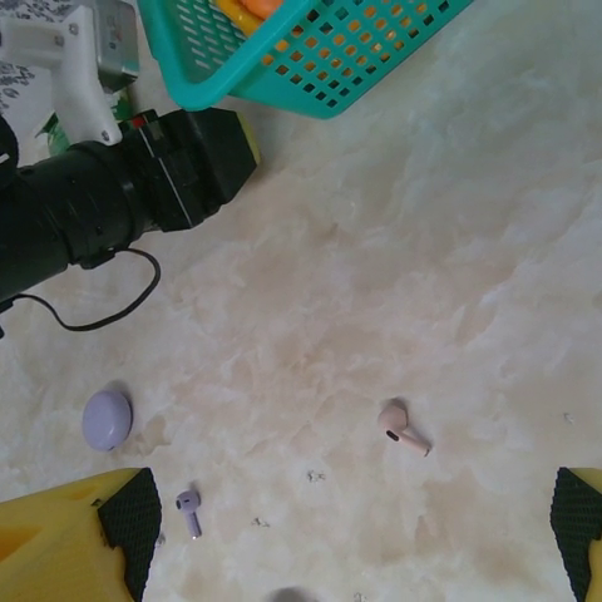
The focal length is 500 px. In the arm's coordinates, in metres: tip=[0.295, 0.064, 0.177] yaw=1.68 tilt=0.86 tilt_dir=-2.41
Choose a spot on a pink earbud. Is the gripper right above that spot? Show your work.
Pink earbud: pixel (394, 419)
Going straight down, the gripper lands at: (555, 446)
Error right in the picture: about -0.080 m
Error up in the picture: about 0.012 m
Picture right, in the arm's axes = (cos(yaw), sin(yaw)) = (cos(1.68), sin(1.68)) = (-0.109, 0.994)
Picture up, in the arm's axes = (-sin(yaw), cos(yaw)) = (-0.994, -0.109)
Move = error right * picture right + error up * picture up = -0.080 * (-0.109, 0.994) + 0.012 * (-0.994, -0.109) = (-0.003, -0.081) m
New position = tip + move = (0.295, 0.064) + (-0.003, -0.081) = (0.292, -0.017) m
Length of the move = sqrt((-0.003)^2 + (-0.081)^2) = 0.081 m
Lined up (within 0.02 m)? 0.081 >= 0.02, so no
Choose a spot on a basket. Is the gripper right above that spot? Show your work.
Basket: pixel (319, 53)
Going straight down, the gripper lands at: (555, 446)
Error right in the picture: about -0.086 m
Error up in the picture: about 0.201 m
Picture right, in the arm's axes = (cos(yaw), sin(yaw)) = (cos(1.68), sin(1.68)) = (-0.109, 0.994)
Picture up, in the arm's axes = (-sin(yaw), cos(yaw)) = (-0.994, -0.109)
Move = error right * picture right + error up * picture up = -0.086 * (-0.109, 0.994) + 0.201 * (-0.994, -0.109) = (-0.190, -0.107) m
New position = tip + move = (0.295, 0.064) + (-0.190, -0.107) = (0.105, -0.043) m
Length of the move = sqrt((-0.190)^2 + (-0.107)^2) = 0.218 m
Lined up (within 0.02 m)? 0.218 >= 0.02, so no
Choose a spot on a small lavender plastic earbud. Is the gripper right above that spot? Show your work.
Small lavender plastic earbud: pixel (187, 502)
Going straight down, the gripper lands at: (555, 446)
Error right in the picture: about -0.243 m
Error up in the picture: about -0.045 m
Picture right, in the arm's axes = (cos(yaw), sin(yaw)) = (cos(1.68), sin(1.68)) = (-0.109, 0.994)
Picture up, in the arm's axes = (-sin(yaw), cos(yaw)) = (-0.994, -0.109)
Move = error right * picture right + error up * picture up = -0.243 * (-0.109, 0.994) + (-0.045) * (-0.994, -0.109) = (0.071, -0.237) m
New position = tip + move = (0.295, 0.064) + (0.071, -0.237) = (0.366, -0.173) m
Length of the move = sqrt(0.071^2 + (-0.237)^2) = 0.247 m
Lined up (within 0.02 m)? 0.247 >= 0.02, so no
